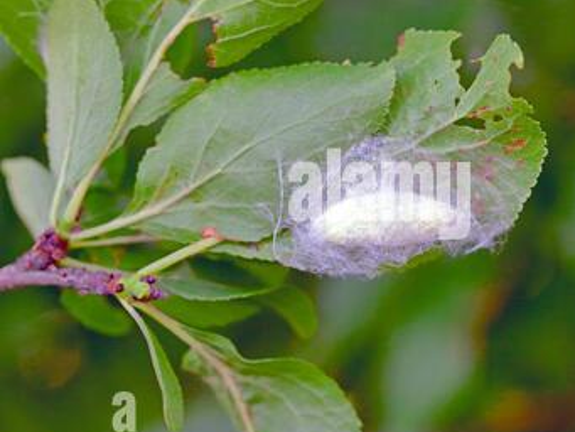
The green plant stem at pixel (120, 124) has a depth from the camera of 23.9 cm.
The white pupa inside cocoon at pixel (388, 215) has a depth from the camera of 23.1 cm.
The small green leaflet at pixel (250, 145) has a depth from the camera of 23.0 cm.
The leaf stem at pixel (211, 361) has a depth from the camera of 24.4 cm.
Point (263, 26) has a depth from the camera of 23.7 cm.
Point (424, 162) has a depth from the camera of 23.0 cm.
